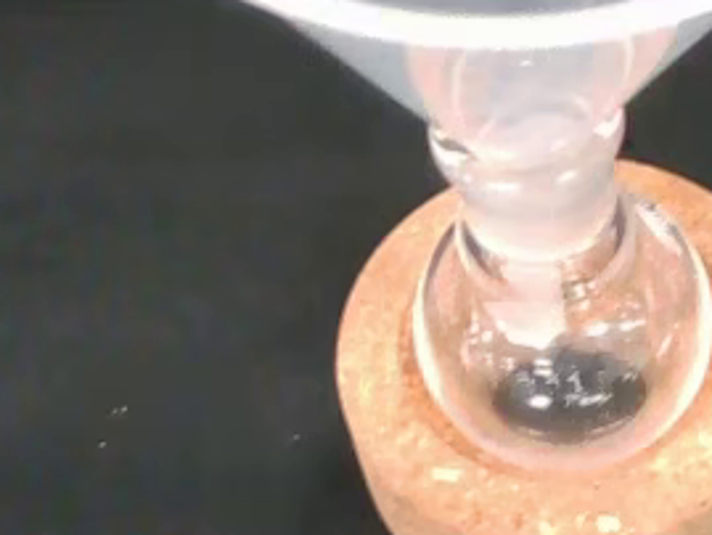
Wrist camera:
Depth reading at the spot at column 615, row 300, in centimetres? It's roughly 24.2 cm from the lens.
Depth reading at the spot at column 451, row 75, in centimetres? It's roughly 15.2 cm from the lens.
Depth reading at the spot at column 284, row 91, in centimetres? It's roughly 35.4 cm from the lens.
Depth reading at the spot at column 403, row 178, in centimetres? It's roughly 33.5 cm from the lens.
